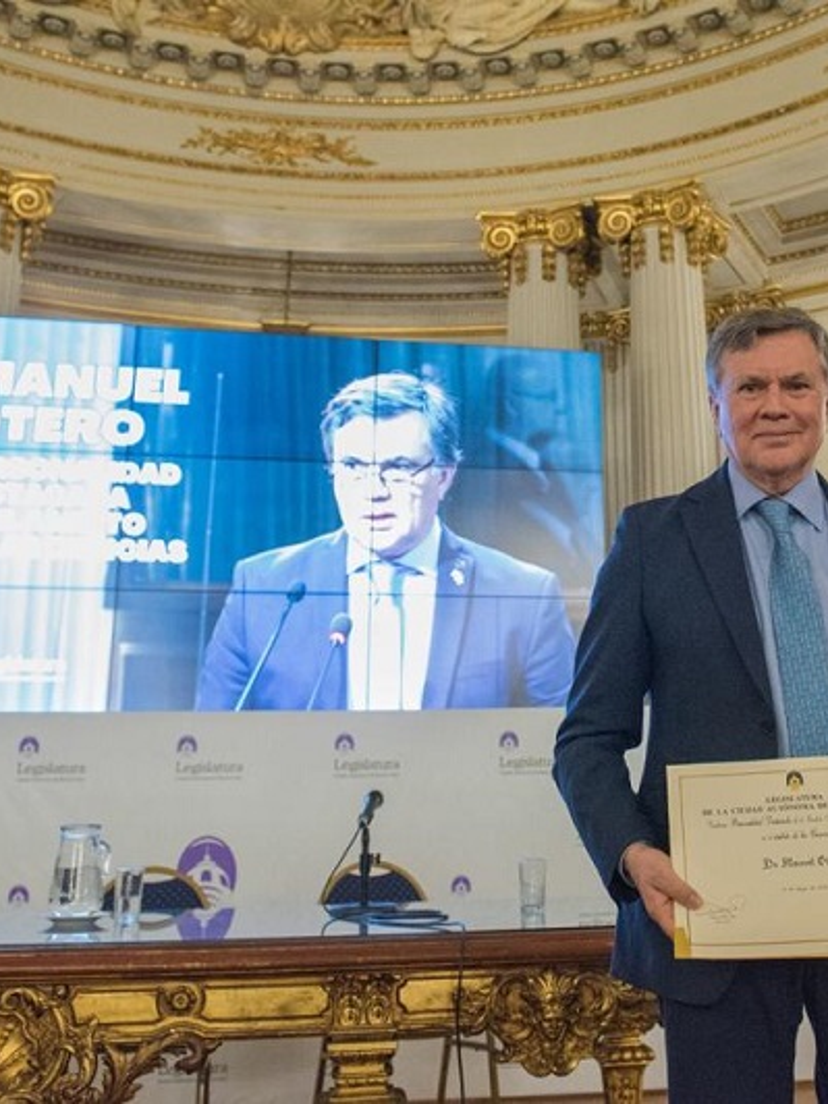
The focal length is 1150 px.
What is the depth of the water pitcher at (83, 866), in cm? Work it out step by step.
Endpoints: (87, 823), (74, 921)
Actual size ≈ 22.7 cm
Size in pixels = sqrt((87 - 74)^2 + (921 - 823)^2) = 99 px
Depth = focal length * actual size / size in pixels = 1150 * 22.7 / 99 = 263.7 cm
